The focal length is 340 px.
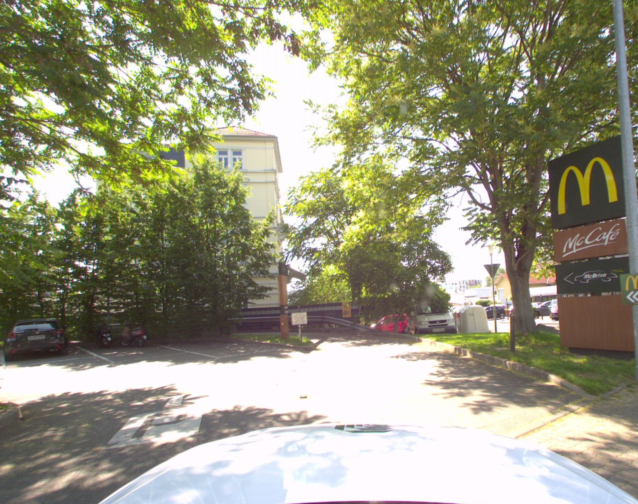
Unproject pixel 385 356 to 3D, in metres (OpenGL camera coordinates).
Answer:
(1.96, -2.98, -9.50)

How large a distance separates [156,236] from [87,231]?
2.87 m

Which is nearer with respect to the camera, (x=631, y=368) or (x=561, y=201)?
(x=631, y=368)

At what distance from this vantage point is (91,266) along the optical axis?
17204 millimetres

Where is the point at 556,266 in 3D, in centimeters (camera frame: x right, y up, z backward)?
(535, -31, -715)

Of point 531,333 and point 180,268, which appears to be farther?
point 180,268

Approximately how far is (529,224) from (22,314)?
2211 centimetres

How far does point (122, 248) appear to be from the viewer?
16.4 meters

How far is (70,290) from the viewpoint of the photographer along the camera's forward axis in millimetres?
17213

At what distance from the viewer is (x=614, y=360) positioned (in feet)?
19.0

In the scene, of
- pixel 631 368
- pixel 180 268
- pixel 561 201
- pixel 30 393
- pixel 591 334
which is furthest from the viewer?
pixel 180 268

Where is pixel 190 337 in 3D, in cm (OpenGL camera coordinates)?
(-613, -413, -1714)

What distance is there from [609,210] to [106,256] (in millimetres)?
17970

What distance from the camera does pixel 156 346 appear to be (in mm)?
16436

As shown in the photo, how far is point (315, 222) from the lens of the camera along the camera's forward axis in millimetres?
20662

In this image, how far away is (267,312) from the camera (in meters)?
21.4

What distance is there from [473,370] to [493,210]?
195 inches

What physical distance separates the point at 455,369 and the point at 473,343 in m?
2.95

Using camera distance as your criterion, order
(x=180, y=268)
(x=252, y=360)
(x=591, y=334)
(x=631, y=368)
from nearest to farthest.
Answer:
(x=631, y=368), (x=591, y=334), (x=252, y=360), (x=180, y=268)

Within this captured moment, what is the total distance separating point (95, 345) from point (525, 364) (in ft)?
61.5

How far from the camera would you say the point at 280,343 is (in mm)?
13484

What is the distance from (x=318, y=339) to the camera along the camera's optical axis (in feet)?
51.9

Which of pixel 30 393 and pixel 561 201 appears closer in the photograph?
pixel 561 201
